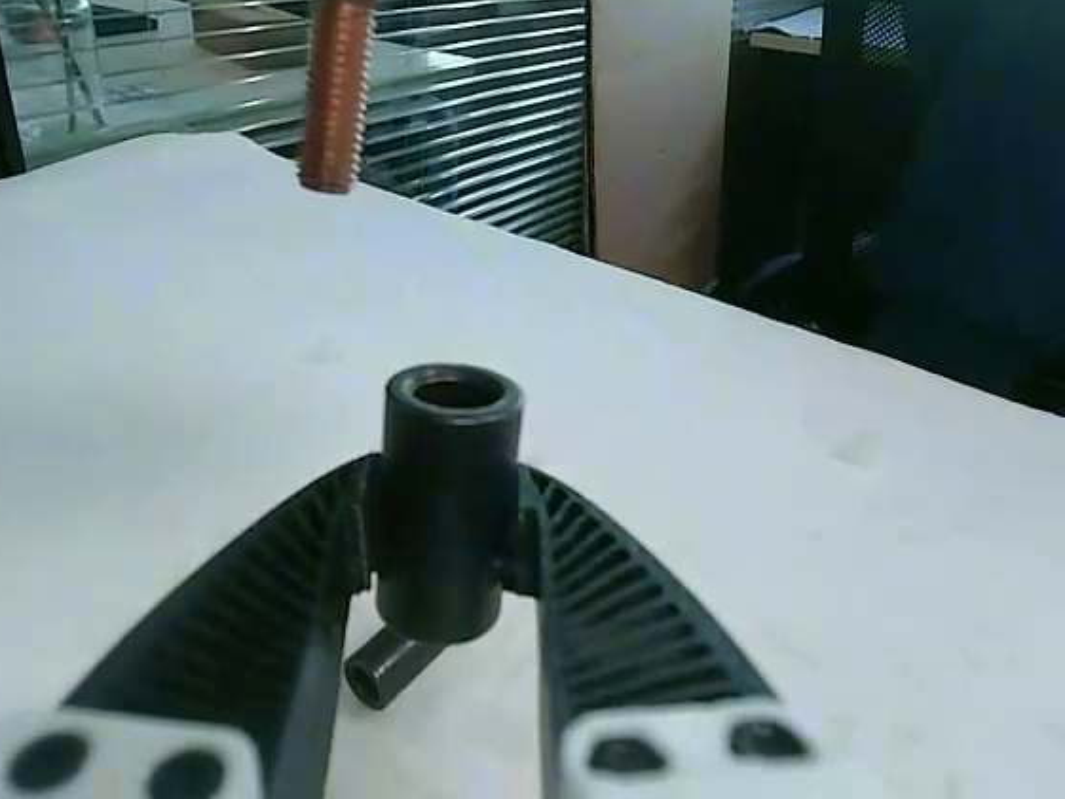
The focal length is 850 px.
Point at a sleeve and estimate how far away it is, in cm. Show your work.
Pixel: (452, 492)
Opposite edges: (430, 641), (453, 365)
Apparent size = sqrt((453 - 430)**2 + (641 - 365)**2) = 277 px
Physical size ~ 4.3 cm
Distance from the camera = focal length * physical size / apparent size = 850 * 4.3 / 277 = 13.2 cm
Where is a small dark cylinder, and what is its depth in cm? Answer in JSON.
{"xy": [388, 668], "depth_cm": 26.1}
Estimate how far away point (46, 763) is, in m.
0.072
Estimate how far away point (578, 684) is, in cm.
8.6
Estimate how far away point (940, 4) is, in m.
0.608
